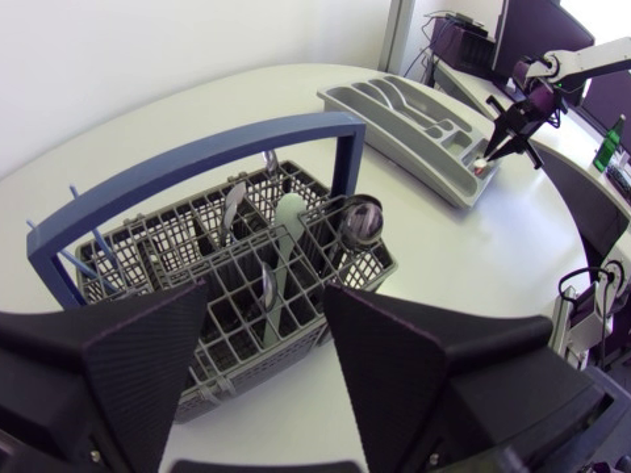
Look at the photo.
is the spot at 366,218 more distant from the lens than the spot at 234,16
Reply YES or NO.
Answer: NO
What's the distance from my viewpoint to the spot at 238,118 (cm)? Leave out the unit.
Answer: 53.7
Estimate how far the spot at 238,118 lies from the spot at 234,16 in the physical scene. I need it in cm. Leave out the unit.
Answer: 32.5
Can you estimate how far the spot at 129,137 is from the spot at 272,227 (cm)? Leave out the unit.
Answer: 44.4
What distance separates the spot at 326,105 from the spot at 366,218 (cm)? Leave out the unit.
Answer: 41.4
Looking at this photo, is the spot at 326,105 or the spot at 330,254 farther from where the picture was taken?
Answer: spot at 326,105
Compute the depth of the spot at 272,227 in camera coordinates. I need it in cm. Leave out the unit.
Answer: 21.2
